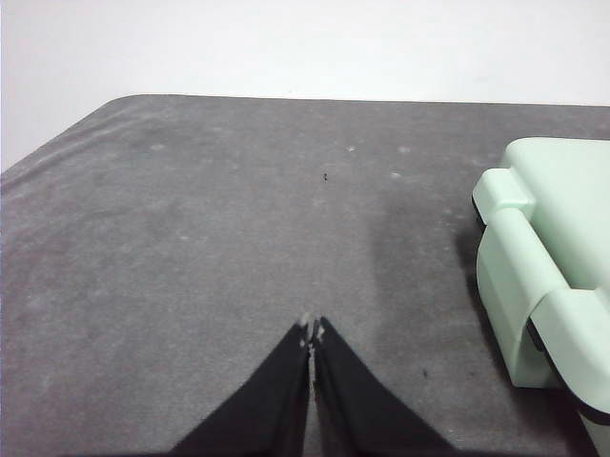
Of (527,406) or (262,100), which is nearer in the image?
(527,406)

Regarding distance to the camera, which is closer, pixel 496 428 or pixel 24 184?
pixel 496 428

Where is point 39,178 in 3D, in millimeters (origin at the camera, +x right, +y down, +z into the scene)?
(-289, -53, 462)

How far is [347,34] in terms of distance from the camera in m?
0.643

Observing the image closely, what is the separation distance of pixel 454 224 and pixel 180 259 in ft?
0.767

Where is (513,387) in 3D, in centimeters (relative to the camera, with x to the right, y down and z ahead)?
(11.1, 8.8, 24.1)

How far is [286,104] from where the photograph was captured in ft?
2.209

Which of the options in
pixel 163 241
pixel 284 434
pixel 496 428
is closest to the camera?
pixel 284 434

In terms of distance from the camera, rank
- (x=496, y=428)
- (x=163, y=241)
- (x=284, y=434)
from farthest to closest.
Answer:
(x=163, y=241)
(x=496, y=428)
(x=284, y=434)

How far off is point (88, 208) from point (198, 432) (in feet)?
1.281

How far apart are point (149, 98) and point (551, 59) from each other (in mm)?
624

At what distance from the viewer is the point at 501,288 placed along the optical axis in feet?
0.786

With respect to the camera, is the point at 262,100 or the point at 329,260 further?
the point at 262,100

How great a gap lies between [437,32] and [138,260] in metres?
0.534

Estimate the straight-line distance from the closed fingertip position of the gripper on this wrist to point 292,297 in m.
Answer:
0.182

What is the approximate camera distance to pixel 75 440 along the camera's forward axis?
0.217 m

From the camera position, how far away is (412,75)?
0.670 meters

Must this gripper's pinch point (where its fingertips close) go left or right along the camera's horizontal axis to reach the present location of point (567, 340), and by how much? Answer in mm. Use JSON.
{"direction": "right", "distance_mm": 102}

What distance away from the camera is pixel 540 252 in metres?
0.220

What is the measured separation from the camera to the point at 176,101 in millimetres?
688

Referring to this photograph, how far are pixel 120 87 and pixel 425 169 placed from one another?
1.675 feet

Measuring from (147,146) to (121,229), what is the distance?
7.51 inches

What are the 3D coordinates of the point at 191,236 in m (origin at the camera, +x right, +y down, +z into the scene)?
(-0.102, 0.007, 0.367)

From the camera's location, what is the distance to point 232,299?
0.302 metres

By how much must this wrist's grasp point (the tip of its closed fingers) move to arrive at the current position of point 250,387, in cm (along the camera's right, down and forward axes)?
(-1.3, 0.1, -3.9)

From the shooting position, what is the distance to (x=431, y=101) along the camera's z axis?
68.2cm

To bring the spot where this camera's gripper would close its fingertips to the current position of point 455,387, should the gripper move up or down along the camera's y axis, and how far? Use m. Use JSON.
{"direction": "down", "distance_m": 0.058}
